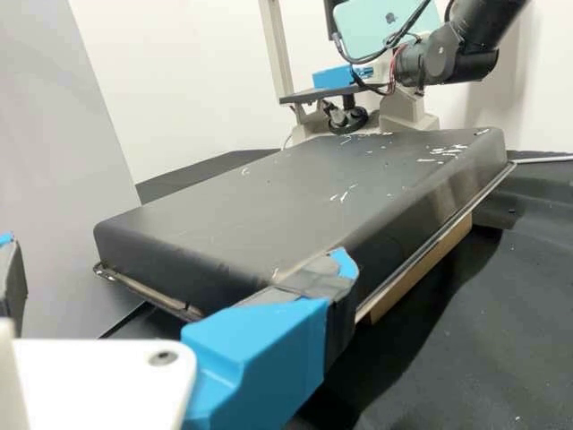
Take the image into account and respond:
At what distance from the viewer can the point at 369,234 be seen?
0.24 metres

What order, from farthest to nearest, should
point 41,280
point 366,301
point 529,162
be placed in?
point 529,162 > point 41,280 > point 366,301

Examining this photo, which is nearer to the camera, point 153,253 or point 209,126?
point 153,253

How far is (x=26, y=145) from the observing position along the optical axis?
0.33 metres

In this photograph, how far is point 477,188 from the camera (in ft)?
1.19

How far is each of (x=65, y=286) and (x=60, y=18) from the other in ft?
0.76

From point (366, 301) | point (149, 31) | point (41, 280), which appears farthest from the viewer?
point (149, 31)

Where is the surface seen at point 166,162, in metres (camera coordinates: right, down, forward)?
(-0.317, -0.145, 1.084)

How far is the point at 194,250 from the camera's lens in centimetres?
26.1

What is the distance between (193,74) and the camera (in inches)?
43.46

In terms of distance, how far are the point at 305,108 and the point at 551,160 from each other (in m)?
0.37

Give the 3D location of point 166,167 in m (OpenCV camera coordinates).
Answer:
(-0.319, -0.133, 1.084)

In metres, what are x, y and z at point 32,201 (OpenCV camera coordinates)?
(-0.207, -0.013, 0.334)

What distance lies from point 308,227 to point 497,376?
14.3 cm

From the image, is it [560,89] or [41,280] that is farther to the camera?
[560,89]

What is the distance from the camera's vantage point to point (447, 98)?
2.371ft

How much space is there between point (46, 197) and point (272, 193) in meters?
0.19

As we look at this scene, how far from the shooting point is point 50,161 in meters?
0.34

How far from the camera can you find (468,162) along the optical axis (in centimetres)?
34.9

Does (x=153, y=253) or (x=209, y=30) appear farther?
(x=209, y=30)

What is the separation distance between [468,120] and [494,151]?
0.35 meters

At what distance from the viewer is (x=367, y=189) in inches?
11.85
